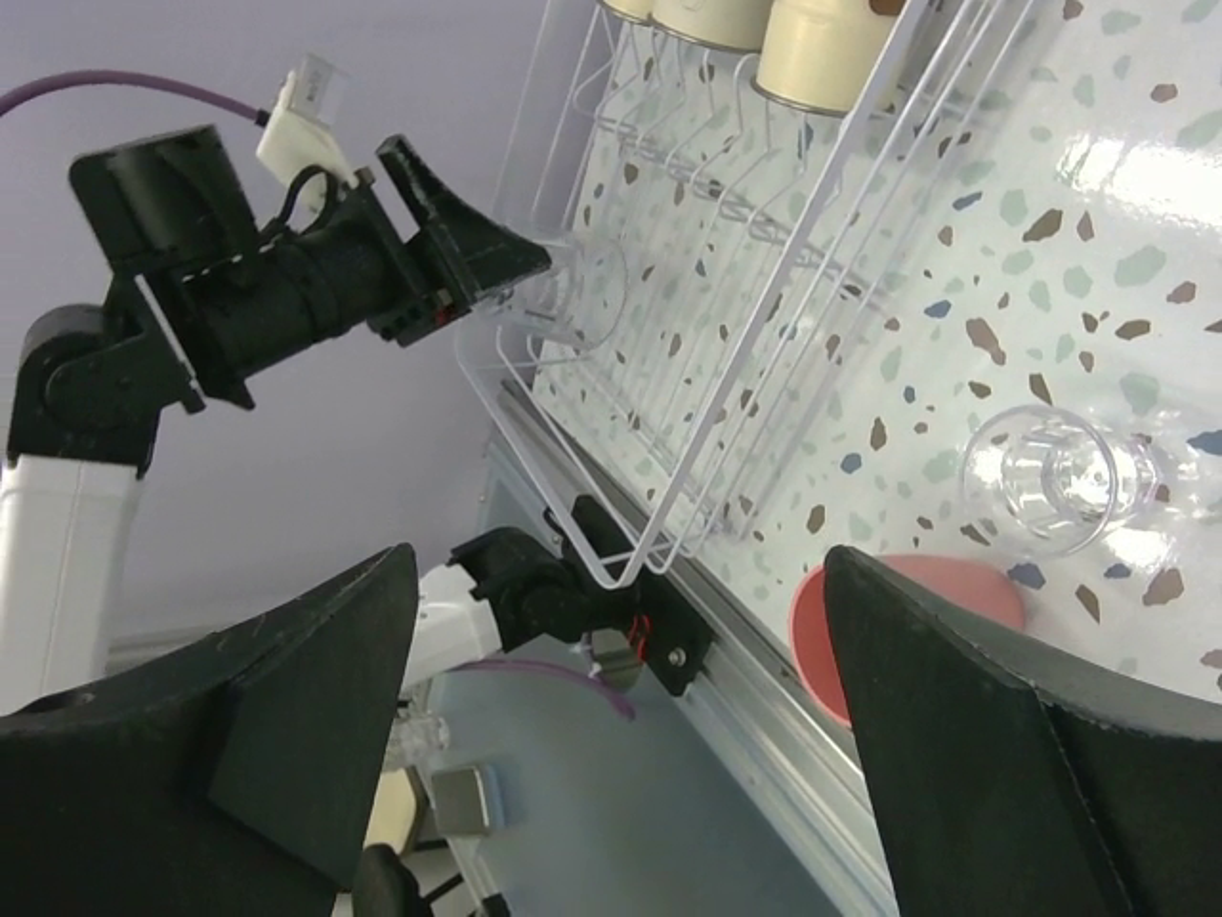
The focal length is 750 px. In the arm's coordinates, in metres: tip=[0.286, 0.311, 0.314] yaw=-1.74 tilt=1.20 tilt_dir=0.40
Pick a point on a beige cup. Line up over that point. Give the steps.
Beige cup: at (825, 42)
Spot straight below the gripper: (1179, 523)
Gap right in the picture ≈ -0.104 m
Gap up in the picture ≈ 0.227 m
Picture right, in the arm's axes = (cos(yaw), sin(yaw)) = (cos(-1.74), sin(-1.74)) = (-0.168, -0.986)
Picture up, in the arm's axes = (-sin(yaw), cos(yaw)) = (0.986, -0.168)
Move = gap right × picture right + gap up × picture up = -0.104 × (-0.168, -0.986) + 0.227 × (0.986, -0.168) = (0.241, 0.064) m
Goal = tip + move = (0.286, 0.311) + (0.241, 0.064) = (0.527, 0.375) m
Distance to move = √(0.241² + 0.064²) = 0.249 m
Already lined up (within 0.02 m)? 0.249 ≥ 0.02, so no
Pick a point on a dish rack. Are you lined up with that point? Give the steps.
Dish rack: at (760, 218)
Spot straight below the gripper: (1179, 523)
Gap right in the picture ≈ -0.239 m
Gap up in the picture ≈ 0.203 m
Picture right, in the arm's axes = (cos(yaw), sin(yaw)) = (cos(-1.74), sin(-1.74)) = (-0.168, -0.986)
Picture up, in the arm's axes = (-sin(yaw), cos(yaw)) = (0.986, -0.168)
Move = gap right × picture right + gap up × picture up = -0.239 × (-0.168, -0.986) + 0.203 × (0.986, -0.168) = (0.240, 0.202) m
Goal = tip + move = (0.286, 0.311) + (0.240, 0.202) = (0.526, 0.513) m
Distance to move = √(0.240² + 0.202²) = 0.314 m
Lined up (within 0.02 m)? 0.314 ≥ 0.02, so no
